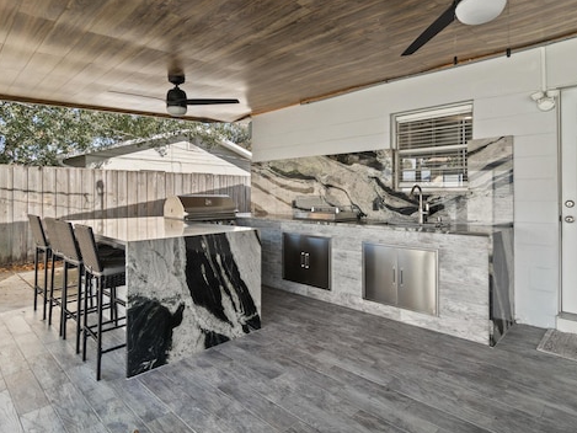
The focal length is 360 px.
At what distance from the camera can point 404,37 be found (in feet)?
9.66

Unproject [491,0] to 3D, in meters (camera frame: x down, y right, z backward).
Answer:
(-0.97, 0.91, -1.58)

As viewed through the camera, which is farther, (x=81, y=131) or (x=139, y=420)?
(x=81, y=131)

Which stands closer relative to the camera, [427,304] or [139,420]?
[139,420]

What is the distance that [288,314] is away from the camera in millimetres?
3636

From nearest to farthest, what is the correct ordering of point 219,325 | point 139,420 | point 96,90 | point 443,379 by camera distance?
point 139,420 → point 443,379 → point 219,325 → point 96,90

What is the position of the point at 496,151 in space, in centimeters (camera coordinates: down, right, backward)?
(-61, 196, -334)

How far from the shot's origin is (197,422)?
1931mm

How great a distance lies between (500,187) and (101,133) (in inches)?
285

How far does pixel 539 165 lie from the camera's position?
10.2 ft

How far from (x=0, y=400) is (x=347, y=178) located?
12.3 ft

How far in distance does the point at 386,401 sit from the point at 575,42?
3194 mm

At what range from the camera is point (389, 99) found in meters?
4.14

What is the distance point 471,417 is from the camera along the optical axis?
192 cm

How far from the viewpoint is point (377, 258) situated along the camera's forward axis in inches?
139

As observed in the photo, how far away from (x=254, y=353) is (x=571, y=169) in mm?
3035

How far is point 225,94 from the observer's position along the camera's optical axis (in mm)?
4696

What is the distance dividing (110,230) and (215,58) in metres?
1.83

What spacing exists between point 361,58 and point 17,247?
571 centimetres

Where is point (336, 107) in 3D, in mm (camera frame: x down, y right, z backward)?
(-1433, 637, -4729)

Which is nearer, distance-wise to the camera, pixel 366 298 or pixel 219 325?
pixel 219 325

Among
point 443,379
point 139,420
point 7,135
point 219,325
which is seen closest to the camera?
point 139,420

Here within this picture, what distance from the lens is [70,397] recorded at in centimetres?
218
